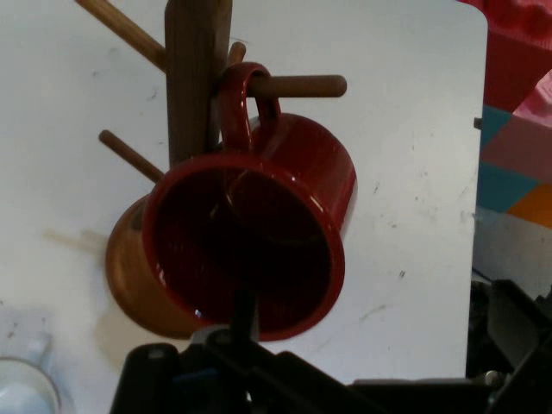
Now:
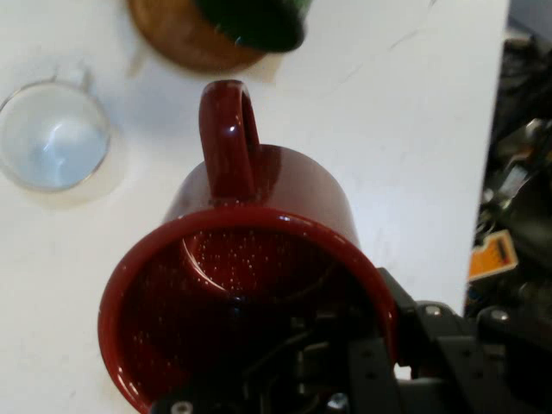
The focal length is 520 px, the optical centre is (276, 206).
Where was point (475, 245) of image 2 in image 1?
out of view
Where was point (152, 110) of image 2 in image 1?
[111, 377]
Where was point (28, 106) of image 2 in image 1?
out of view
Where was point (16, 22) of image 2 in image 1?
out of view
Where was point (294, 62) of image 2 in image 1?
hidden
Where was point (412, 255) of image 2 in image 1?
out of view
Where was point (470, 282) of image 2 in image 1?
out of view
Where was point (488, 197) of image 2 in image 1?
out of view
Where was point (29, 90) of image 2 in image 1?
out of view
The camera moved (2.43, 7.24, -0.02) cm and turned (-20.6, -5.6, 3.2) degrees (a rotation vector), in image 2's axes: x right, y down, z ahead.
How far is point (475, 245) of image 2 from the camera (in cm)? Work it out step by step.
In image 1: out of view, so can't triangulate
Estimated depth ≈ 86.4 cm
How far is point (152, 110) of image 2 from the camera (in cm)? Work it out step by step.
In image 1: (111, 377)
Lens distortion: small
Without the rotation = (111, 377) rotated by (20.6, 5.6, -3.2) degrees = (177, 189)
Disparity in y = 189 − 110 = 79 px
Pixels from centre = 189 − 206 = -17 px
Depth = (focal length × move down − pixels from centre × move ahead) / disparity = (520 × 7.24 − (-17) × (-0.02)) / 79 = (3764.8 − 0.34) / 79 = 3764.46 / 79 = 47.7 cm
